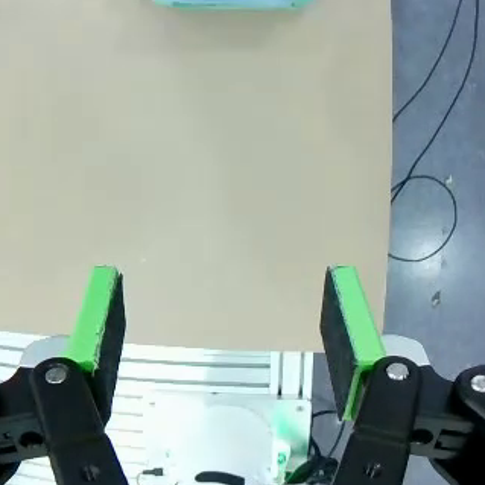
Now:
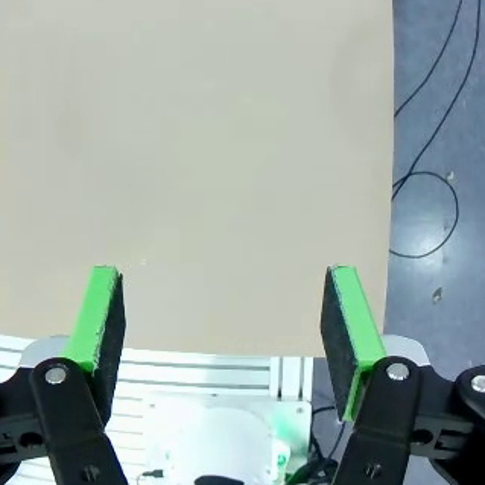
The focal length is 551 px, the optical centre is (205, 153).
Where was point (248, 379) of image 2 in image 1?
[248, 377]
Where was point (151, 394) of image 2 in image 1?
[151, 392]
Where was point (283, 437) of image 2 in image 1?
[283, 435]
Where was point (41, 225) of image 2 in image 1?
[44, 221]
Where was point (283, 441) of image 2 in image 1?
[283, 439]
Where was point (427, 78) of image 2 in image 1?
[426, 82]
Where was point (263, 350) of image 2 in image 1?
[263, 348]
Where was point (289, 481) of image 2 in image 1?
[289, 479]
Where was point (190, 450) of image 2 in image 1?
[190, 448]
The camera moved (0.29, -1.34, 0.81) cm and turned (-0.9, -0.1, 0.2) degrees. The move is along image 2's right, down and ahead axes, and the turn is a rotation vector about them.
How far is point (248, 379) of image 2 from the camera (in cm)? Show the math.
Match in image 1: (248, 377)
Lens distortion: too large to triangulate
Estimated depth: about 73.6 cm
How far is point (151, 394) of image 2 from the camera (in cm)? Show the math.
Match in image 1: (151, 392)
Lens distortion: too large to triangulate
Estimated depth: about 75.0 cm
